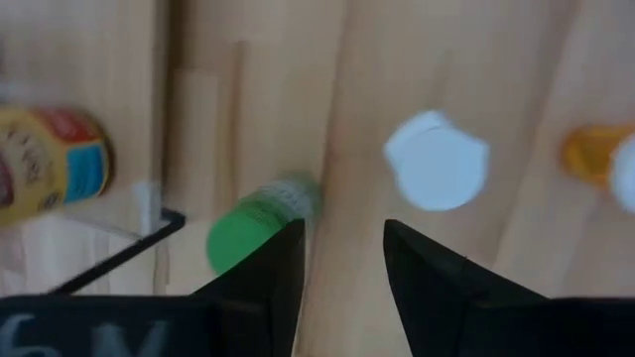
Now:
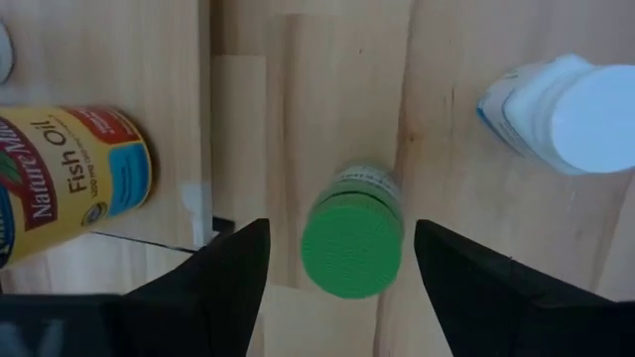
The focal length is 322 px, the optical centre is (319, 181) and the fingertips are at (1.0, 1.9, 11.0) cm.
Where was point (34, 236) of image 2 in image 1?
out of view
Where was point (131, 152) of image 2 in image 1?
[88, 152]
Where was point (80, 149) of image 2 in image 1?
[40, 148]
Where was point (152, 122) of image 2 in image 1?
[111, 125]
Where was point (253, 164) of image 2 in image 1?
[203, 166]
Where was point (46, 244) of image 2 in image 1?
[5, 223]
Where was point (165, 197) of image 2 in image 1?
[120, 190]
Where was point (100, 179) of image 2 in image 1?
[57, 173]
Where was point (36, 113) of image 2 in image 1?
[7, 115]
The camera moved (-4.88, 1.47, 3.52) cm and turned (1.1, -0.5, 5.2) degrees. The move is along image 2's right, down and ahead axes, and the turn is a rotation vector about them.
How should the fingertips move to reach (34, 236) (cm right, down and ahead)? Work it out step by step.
Match in image 1: out of view, so can't triangulate
Estimated depth ≈ 13.6 cm
Right of the camera ≈ -12.2 cm
Down from the camera ≈ 2.4 cm
From the fingertips = (right, down, depth) - fingertips = (-12.2, 2.4, 13.6) - (1.0, 1.9, 11.0) = (-13.2, 0.5, 2.6) cm
Between the fingers? no
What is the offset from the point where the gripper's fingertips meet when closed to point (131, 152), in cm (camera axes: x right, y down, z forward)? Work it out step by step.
Match in image 1: (88, 152)
Lens distortion: small
With the camera's turn undone = (88, 152) rotated by (-1.1, 0.5, -5.2) degrees = (91, 179)
Shift in x = 91 - 131 = -40 px
Pixels from centre = 91 - 319 = -228 px
Depth = (focal length · move right - pixels from centre · move ahead) / shift = (322 · (-4.88) - (-228) · 3.52) / (-40) = (-1571.36 - (-802.56)) / (-40) = -768.8 / (-40) = 19.2 cm
Right of the camera = (x - centre x) · depth / focal length = (131 - 319) · 19.2 / 322 = -11.2 cm
Down from the camera = (y - centre y) · depth / focal length = (152 - 181) · 19.2 / 322 = -1.7 cm
From the fingertips = (right, down, depth) - fingertips = (-11.2, -1.7, 19.2) - (1.0, 1.9, 11.0) = (-12.2, -3.6, 8.2) cm
Between the fingers? no
